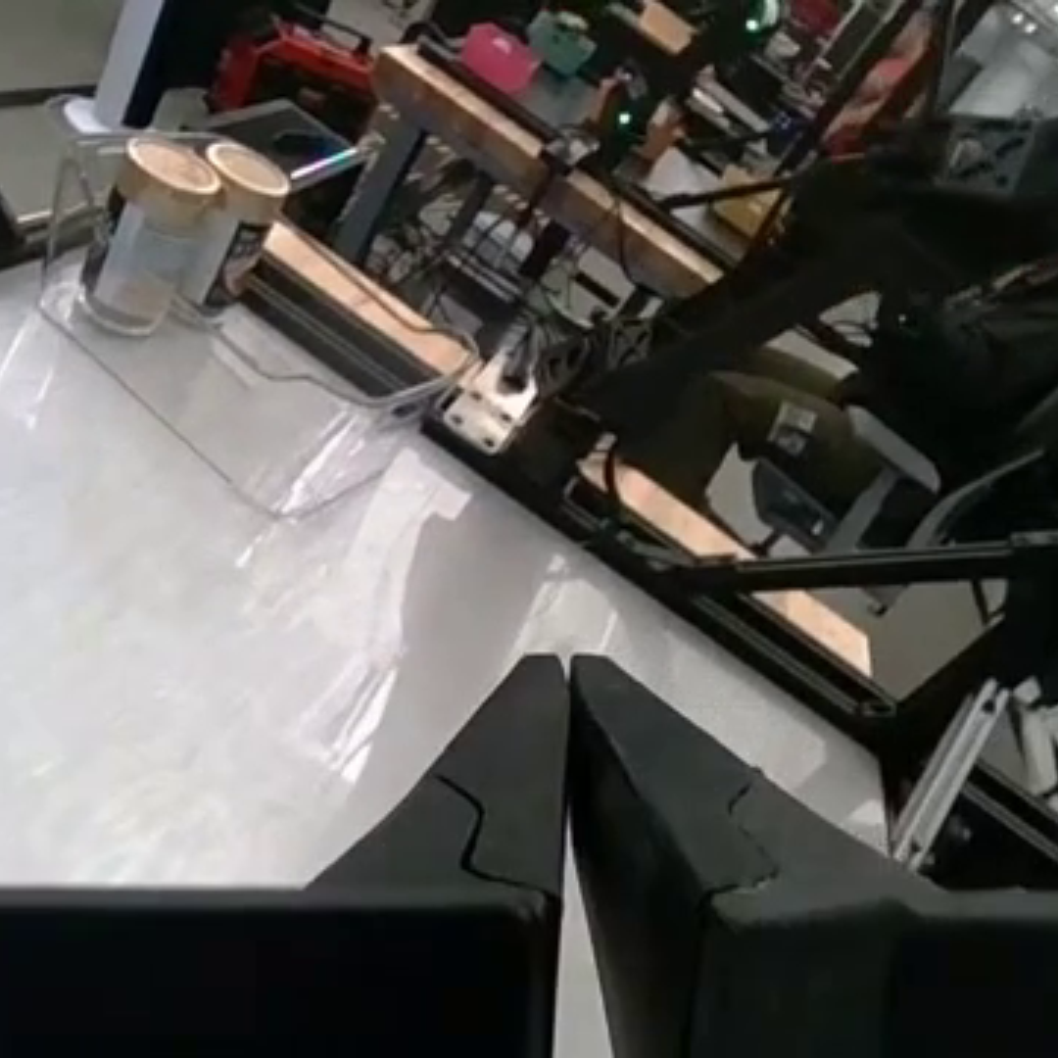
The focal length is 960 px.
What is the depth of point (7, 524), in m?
0.478
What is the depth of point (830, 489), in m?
2.227
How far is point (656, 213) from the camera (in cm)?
177.3
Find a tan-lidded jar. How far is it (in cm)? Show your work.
Pixel: (168, 189)
Opposite edges: (116, 330), (182, 148)
Size in the image = √((182 − 116)² + (330 − 148)²) = 194 px
Physical size ≈ 12.6 cm
Distance = focal length × physical size / size in the image = 960 × 12.6 / 194 = 62.4 cm
